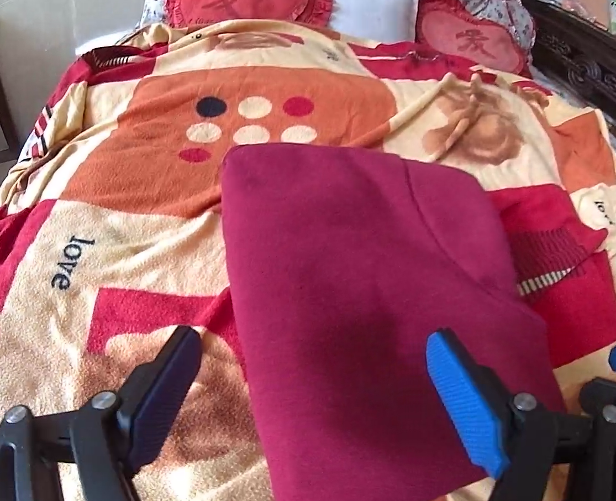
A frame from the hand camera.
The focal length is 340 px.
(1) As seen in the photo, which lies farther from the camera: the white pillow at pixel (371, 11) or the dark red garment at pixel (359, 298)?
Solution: The white pillow
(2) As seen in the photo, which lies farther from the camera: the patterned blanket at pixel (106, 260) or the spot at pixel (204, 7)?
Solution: The spot at pixel (204, 7)
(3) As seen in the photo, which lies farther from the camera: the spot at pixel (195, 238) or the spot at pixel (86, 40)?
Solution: The spot at pixel (86, 40)
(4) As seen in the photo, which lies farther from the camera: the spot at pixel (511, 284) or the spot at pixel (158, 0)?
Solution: The spot at pixel (158, 0)
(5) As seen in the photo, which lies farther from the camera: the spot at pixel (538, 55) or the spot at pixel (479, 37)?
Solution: The spot at pixel (538, 55)
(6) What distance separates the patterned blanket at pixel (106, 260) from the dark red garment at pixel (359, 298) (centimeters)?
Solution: 19.7 centimetres
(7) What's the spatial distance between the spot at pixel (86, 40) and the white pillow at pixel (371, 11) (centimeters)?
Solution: 116.9 centimetres
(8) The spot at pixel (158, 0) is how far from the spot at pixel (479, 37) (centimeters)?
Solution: 96.4 centimetres
